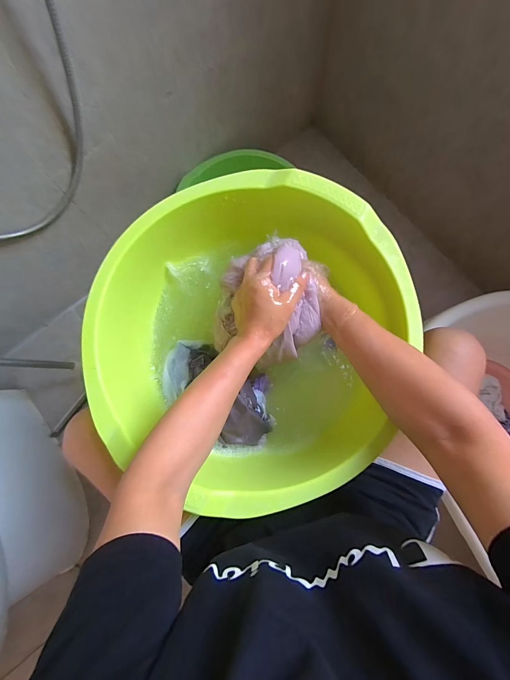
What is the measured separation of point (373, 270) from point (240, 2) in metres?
0.595

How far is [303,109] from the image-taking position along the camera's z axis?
0.918 meters

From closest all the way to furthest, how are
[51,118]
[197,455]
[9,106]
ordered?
[197,455], [9,106], [51,118]

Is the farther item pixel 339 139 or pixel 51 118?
pixel 339 139

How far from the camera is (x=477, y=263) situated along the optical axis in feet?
2.683

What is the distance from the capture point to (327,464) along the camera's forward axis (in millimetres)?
394

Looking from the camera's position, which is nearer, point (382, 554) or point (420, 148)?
point (382, 554)

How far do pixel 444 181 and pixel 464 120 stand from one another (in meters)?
0.136

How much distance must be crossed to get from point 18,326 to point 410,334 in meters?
1.029

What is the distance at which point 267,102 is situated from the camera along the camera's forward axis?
80.0 centimetres

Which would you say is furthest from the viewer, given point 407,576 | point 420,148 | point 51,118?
point 420,148

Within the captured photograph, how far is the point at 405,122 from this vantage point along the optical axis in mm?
721

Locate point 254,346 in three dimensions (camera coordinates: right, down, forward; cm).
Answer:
(-0.1, 0.9, 35.2)

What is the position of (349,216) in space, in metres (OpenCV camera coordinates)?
(0.130, -0.168, 0.389)

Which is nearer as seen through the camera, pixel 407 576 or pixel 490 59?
pixel 407 576

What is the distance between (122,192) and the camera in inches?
28.38

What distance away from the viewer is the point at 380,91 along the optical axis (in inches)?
28.70

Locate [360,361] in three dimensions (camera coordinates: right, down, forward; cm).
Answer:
(13.2, 2.9, 35.3)

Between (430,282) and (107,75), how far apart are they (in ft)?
3.093

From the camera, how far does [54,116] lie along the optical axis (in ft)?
1.654

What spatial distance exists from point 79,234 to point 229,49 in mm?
539

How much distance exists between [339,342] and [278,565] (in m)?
0.259

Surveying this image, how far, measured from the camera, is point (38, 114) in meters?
0.488
